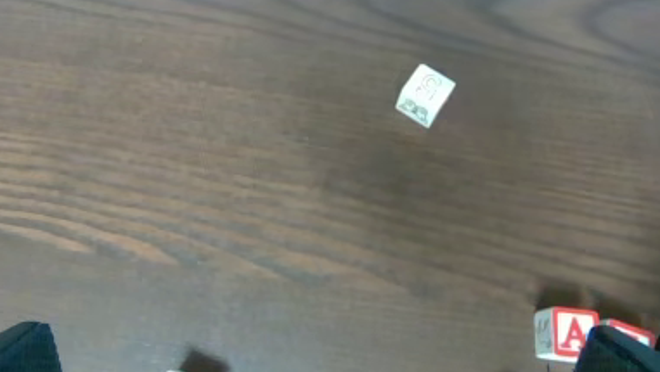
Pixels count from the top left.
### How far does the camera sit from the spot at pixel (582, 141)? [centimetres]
Estimated at 43.6 centimetres.

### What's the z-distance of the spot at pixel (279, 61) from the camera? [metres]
Somewhere near 0.445 metres.

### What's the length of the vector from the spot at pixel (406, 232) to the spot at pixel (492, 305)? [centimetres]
7.6 centimetres or so.

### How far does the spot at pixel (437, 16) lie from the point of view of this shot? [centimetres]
The camera is 46.6 centimetres from the spot at pixel (437, 16).

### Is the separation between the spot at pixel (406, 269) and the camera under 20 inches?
Yes

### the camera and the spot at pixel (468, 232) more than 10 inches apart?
Yes

